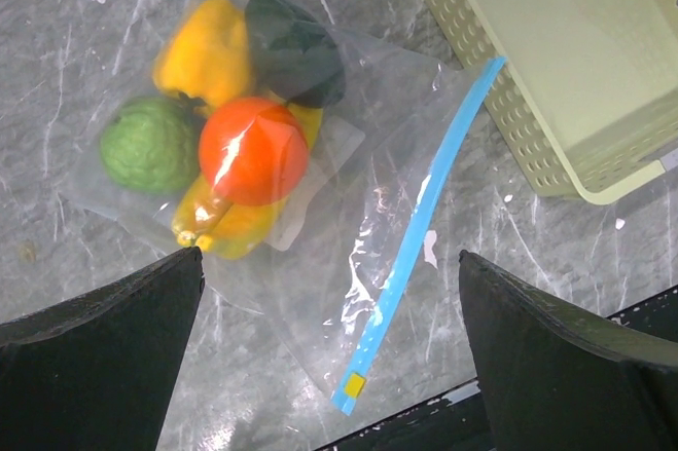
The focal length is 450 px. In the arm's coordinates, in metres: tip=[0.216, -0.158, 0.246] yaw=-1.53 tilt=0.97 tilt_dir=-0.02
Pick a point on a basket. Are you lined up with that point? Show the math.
Basket: pixel (640, 39)
Spot straight below the gripper: (315, 250)
Gap right in the image ~ 0.297 m
Gap up in the image ~ 0.197 m
Image right, in the arm's axes = (cos(yaw), sin(yaw)) = (cos(-1.53), sin(-1.53)) = (0.041, -0.999)
Image up, in the arm's axes = (-sin(yaw), cos(yaw)) = (0.999, 0.041)
Move = gap right * image right + gap up * image up = 0.297 * (0.041, -0.999) + 0.197 * (0.999, 0.041) = (0.209, -0.289) m
New position = tip + move = (0.216, -0.158) + (0.209, -0.289) = (0.425, -0.447) m
Length of the move = sqrt(0.209**2 + (-0.289)**2) = 0.357 m
Lined up (within 0.02 m)? 0.357 >= 0.02, so no
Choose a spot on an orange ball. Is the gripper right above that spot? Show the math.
Orange ball: pixel (252, 142)
Spot straight below the gripper: (315, 250)
Gap right in the image ~ -0.043 m
Gap up in the image ~ 0.071 m
Image right, in the arm's axes = (cos(yaw), sin(yaw)) = (cos(-1.53), sin(-1.53)) = (0.041, -0.999)
Image up, in the arm's axes = (-sin(yaw), cos(yaw)) = (0.999, 0.041)
Move = gap right * image right + gap up * image up = -0.043 * (0.041, -0.999) + 0.071 * (0.999, 0.041) = (0.069, 0.046) m
New position = tip + move = (0.216, -0.158) + (0.069, 0.046) = (0.285, -0.112) m
Length of the move = sqrt(0.069**2 + 0.046**2) = 0.083 m
Lined up (within 0.02 m)? 0.083 >= 0.02, so no
